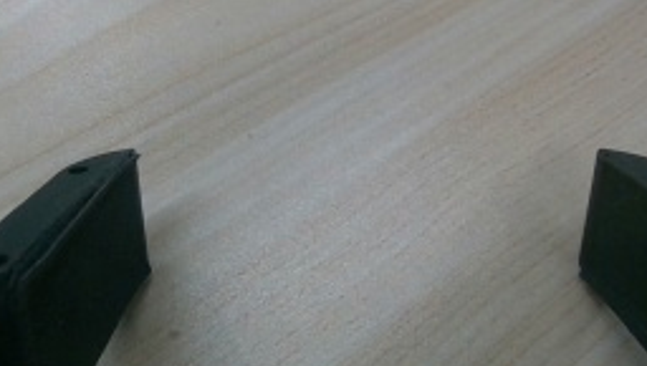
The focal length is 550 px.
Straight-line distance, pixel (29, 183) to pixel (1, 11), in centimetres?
4.9 centimetres
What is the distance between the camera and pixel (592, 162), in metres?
0.116 metres
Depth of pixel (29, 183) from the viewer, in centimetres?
11.0 centimetres
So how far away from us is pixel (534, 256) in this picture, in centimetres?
10.7 centimetres
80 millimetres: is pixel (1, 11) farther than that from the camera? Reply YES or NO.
YES
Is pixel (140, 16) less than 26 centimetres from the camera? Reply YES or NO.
YES
